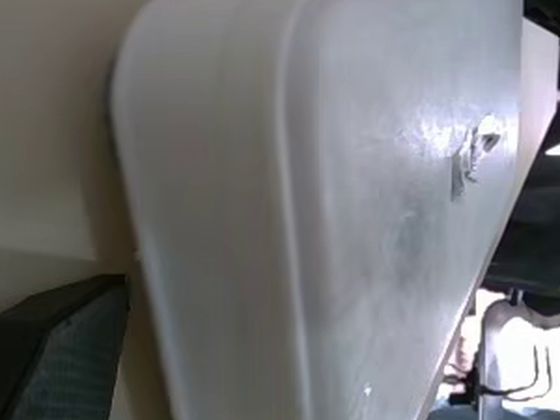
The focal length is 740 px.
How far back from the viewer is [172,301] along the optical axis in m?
0.095

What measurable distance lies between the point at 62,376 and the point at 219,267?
0.074 ft

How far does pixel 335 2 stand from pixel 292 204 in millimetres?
23

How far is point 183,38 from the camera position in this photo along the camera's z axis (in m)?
0.087

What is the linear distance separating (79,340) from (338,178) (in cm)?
3.4

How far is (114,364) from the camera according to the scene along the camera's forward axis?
0.086 meters

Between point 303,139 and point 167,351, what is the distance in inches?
1.51

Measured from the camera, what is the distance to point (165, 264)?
0.093 metres

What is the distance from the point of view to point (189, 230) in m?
0.089

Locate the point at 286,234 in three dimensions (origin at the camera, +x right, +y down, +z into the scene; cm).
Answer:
(0.1, 0.3, 8.2)

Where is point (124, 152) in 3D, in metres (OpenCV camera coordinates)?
(-0.019, -0.007, 0.090)

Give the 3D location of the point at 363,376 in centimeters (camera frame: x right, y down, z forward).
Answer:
(1.1, 2.3, 10.0)

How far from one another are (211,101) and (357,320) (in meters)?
0.034

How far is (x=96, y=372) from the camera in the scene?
0.267ft

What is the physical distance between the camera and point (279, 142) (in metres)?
0.080

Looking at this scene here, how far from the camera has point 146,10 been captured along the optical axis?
0.092 metres

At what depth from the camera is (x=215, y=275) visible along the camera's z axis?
89 mm
